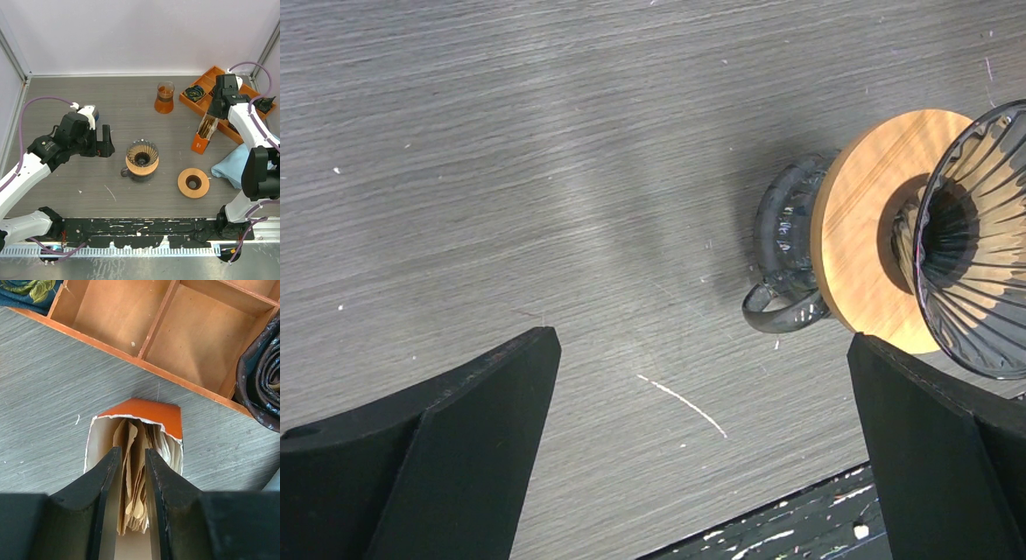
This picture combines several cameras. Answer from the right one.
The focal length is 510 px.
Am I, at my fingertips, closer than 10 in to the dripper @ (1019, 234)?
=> Yes.
